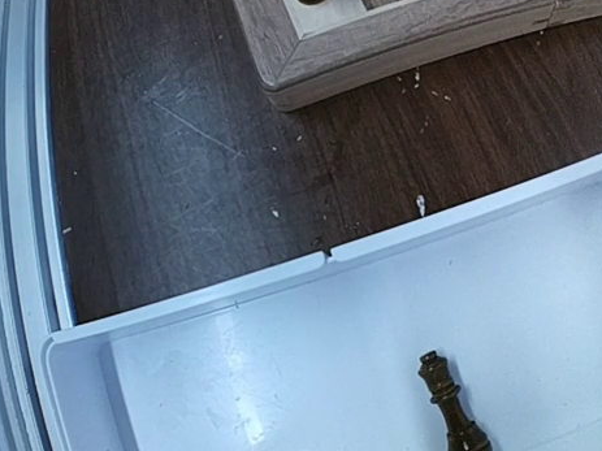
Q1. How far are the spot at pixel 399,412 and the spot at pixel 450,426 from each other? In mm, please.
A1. 22

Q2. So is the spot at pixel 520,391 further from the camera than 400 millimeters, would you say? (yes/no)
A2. no

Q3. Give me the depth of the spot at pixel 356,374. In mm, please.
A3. 174

